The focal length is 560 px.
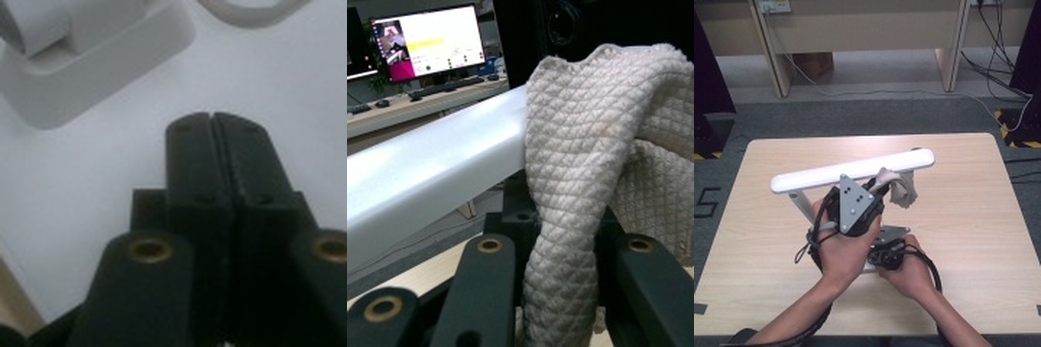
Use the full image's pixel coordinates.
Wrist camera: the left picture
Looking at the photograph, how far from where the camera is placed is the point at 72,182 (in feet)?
0.384

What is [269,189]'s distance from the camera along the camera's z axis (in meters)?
0.080

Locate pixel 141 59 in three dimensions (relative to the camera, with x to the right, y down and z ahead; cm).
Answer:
(-0.7, -2.6, 12.6)

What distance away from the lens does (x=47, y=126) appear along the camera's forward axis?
122 millimetres

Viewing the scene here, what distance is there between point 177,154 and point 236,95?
44 mm

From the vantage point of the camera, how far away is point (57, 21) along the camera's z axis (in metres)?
0.105

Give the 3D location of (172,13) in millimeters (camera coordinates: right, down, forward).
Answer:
(0, -36, 123)

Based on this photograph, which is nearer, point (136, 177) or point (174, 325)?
point (174, 325)

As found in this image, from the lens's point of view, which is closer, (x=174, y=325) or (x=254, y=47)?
(x=174, y=325)

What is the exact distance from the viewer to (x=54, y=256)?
11.0 cm

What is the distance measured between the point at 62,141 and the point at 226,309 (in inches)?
2.30

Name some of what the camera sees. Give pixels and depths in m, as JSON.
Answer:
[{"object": "hinge", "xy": [85, 11], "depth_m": 0.107}]

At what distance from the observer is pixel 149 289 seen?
63 millimetres

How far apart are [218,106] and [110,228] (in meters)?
0.037

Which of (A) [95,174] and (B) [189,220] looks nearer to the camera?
(B) [189,220]

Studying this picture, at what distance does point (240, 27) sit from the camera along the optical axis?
13.6 cm

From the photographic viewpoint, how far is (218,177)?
83 mm
